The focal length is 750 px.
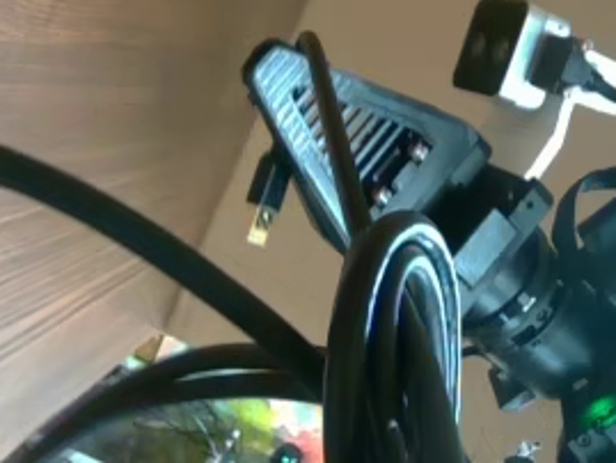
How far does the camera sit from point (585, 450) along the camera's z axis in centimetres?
31.0

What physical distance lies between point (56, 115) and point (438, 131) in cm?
30.9

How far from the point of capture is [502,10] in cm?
29.3

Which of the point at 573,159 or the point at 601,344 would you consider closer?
the point at 601,344

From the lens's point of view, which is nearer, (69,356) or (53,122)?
(53,122)

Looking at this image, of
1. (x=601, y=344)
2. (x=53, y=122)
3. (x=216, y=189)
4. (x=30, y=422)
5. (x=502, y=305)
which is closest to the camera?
(x=502, y=305)

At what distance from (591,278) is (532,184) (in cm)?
7.5

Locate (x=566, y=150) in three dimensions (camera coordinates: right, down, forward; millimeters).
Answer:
(298, -95, 823)

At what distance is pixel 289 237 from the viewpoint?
0.935 meters

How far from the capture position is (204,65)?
67.7 cm

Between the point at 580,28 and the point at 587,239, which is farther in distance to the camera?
the point at 580,28

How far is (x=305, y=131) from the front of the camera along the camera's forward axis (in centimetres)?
26.4

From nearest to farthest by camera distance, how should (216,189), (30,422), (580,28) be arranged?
(30,422) < (580,28) < (216,189)

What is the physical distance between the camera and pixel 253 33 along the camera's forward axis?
75.4 centimetres

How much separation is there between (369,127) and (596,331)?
140 mm

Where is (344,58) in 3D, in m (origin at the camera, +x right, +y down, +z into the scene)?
(0.045, -0.201, 0.870)

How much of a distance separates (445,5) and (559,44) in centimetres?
57.8

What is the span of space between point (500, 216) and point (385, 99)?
0.058 meters

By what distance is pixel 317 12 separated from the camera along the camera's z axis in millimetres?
868

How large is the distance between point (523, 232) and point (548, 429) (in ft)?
2.338

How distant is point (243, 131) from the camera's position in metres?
0.895

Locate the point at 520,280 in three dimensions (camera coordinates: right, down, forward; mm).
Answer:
(86, 20, 291)

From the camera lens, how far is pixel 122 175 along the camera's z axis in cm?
63.9
